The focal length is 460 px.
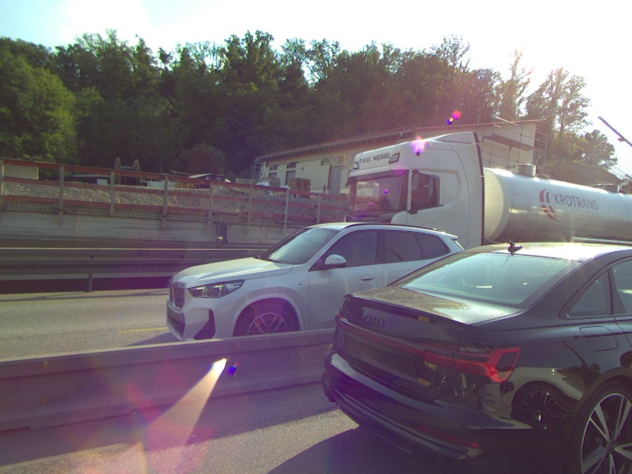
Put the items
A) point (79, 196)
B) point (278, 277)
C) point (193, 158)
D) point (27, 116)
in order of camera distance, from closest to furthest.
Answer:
point (278, 277), point (79, 196), point (27, 116), point (193, 158)

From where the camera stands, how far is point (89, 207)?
1613 centimetres

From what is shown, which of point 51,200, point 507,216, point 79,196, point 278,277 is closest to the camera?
point 278,277

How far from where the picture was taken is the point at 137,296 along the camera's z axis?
9768mm

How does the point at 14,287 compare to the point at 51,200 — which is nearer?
the point at 14,287

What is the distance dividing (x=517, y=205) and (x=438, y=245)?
9522mm

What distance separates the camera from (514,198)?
12.1 metres

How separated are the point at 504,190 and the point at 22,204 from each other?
48.4 feet

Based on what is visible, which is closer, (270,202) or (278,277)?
(278,277)

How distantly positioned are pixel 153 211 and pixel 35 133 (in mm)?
47996

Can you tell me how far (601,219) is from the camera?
14.1 meters

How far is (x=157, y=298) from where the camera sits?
31.1 ft

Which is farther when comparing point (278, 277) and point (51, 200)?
point (51, 200)

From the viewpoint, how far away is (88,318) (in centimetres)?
725

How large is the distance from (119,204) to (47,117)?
44.5 m

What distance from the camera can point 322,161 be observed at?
31.7 m

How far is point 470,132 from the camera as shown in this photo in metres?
11.1

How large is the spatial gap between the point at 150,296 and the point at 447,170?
712cm

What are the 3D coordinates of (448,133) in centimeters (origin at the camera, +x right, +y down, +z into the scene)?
(319, -237, 1082)

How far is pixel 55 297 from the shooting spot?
927 cm

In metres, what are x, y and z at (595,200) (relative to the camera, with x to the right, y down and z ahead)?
(8.79, -1.09, 14.00)

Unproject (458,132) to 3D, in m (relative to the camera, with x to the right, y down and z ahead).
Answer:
(3.44, -2.43, 10.92)

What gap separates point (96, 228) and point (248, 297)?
13.2 metres
